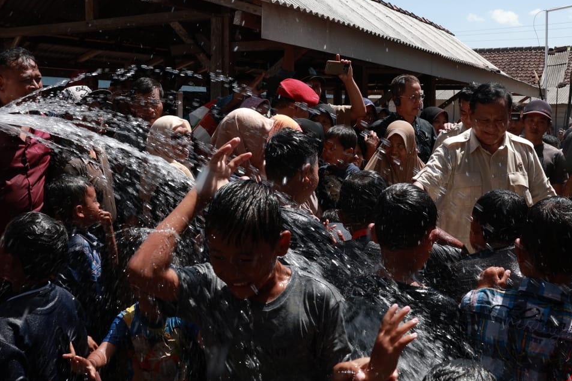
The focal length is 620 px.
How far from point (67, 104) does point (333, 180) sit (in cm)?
212

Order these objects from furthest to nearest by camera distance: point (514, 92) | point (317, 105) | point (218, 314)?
point (514, 92)
point (317, 105)
point (218, 314)

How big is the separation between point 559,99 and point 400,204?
27.3 metres

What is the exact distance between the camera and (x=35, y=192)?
12.7ft

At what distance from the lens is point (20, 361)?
2674mm

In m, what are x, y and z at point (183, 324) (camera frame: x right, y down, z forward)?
(-0.51, 0.67, 3.15)

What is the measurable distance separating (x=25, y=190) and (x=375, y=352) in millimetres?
2760

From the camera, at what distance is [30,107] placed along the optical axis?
3805 mm

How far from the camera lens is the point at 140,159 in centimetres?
461

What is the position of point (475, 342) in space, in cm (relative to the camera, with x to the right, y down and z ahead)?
(71, 57, 234)

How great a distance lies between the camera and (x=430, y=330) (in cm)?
282

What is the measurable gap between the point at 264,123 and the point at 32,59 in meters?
1.51

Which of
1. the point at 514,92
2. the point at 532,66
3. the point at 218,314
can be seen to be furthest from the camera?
the point at 532,66

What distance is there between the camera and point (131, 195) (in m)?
4.61

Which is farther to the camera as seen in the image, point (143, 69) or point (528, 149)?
point (143, 69)

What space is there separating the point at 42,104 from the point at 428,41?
9.73m

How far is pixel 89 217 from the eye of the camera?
3.79m

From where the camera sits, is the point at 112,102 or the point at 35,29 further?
the point at 35,29

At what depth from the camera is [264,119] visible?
3.99 metres

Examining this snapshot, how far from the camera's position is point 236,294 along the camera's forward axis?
2.08 m

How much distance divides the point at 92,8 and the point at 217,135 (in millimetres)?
5488

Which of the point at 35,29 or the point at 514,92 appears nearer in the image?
the point at 35,29

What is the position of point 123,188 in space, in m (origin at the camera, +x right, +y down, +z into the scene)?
(-1.21, -0.02, 4.63)
